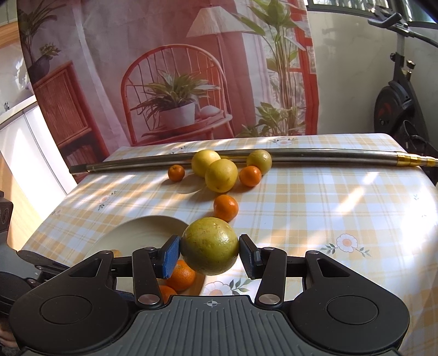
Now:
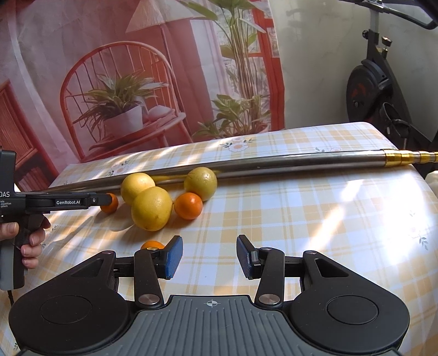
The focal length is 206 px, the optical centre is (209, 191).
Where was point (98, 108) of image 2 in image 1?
[156, 100]
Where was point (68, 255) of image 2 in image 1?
[133, 212]
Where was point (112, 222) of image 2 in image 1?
[179, 187]
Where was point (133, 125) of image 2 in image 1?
[185, 119]
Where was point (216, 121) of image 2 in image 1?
[258, 125]
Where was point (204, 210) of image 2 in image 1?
[261, 181]
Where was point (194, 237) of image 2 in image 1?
[254, 198]
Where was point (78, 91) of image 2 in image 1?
[139, 82]
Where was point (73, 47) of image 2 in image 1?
[137, 42]
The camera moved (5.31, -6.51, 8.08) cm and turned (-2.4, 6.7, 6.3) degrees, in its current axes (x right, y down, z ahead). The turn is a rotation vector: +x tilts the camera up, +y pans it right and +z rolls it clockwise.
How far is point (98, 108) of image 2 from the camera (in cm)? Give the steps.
Same point in image 1: (156, 100)
Lens distortion: too large to triangulate
Depth by eye ≈ 56.6 cm
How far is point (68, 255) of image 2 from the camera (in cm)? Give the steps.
Same point in image 1: (133, 212)
Lens distortion: too large to triangulate
Depth by eye ≈ 27.0 cm
